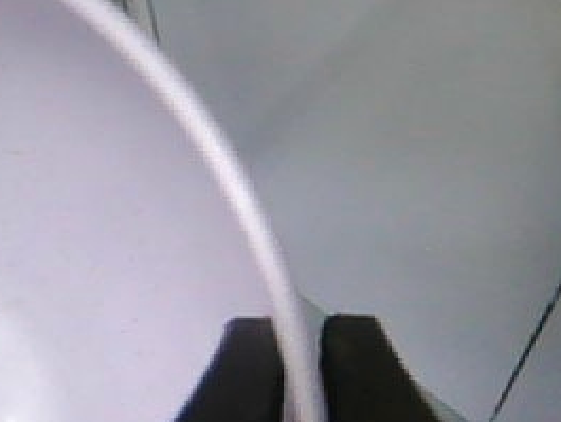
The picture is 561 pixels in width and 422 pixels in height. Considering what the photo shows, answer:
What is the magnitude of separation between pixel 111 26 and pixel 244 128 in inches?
29.63

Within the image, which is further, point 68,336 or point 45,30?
point 68,336

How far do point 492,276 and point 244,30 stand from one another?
25.3 centimetres

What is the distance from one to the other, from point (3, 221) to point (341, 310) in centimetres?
87.8

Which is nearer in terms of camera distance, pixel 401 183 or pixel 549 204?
pixel 549 204

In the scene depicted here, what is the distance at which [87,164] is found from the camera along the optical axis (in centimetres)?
14.9

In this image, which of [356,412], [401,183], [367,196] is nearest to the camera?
[356,412]

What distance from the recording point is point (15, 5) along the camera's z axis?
13.3 centimetres

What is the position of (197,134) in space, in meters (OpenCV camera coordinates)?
(-0.009, -0.009, 0.120)

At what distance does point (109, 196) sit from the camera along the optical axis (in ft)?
0.494

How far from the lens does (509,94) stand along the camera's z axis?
1.916 ft

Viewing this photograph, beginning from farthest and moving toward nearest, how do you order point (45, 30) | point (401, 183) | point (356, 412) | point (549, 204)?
point (401, 183) > point (549, 204) > point (45, 30) > point (356, 412)

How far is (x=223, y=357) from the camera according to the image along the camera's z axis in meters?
0.105

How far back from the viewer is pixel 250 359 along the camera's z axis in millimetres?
104

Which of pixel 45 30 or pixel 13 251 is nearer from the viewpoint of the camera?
pixel 45 30

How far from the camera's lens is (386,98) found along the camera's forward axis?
0.683 metres

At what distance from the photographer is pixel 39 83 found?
0.144m

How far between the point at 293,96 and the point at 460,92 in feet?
0.592

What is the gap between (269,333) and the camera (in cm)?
11.1

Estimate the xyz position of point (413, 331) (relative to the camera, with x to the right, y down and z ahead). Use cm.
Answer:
(11.8, 10.7, 93.6)

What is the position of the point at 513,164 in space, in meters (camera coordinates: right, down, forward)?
(0.142, -0.028, 0.636)

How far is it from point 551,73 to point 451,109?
10.0 centimetres

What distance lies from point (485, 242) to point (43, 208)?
1.971 feet
